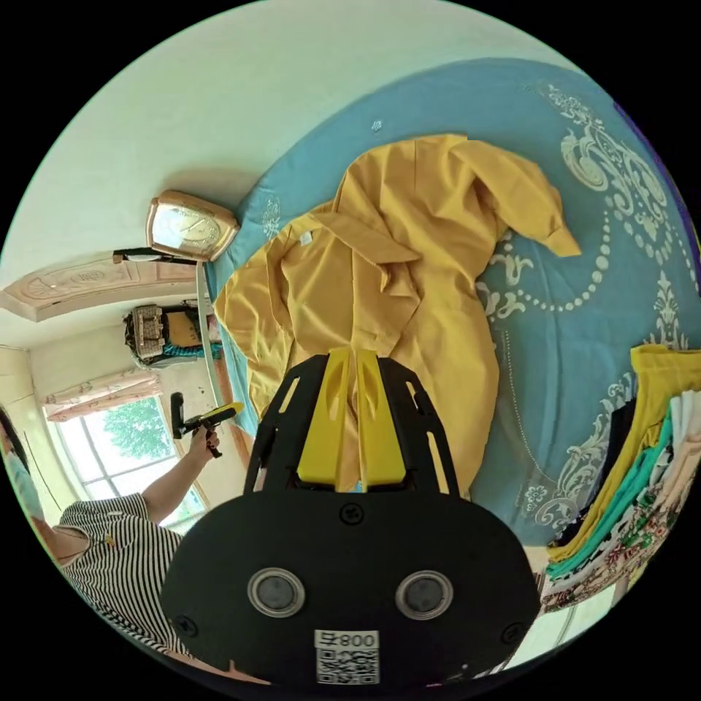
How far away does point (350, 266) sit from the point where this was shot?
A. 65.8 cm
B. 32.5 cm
B. 32.5 cm
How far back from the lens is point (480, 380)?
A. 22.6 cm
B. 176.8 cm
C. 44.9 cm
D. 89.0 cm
A. 22.6 cm
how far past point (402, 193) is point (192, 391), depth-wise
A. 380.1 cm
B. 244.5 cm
B. 244.5 cm
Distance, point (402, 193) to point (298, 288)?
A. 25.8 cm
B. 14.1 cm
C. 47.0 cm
A. 25.8 cm
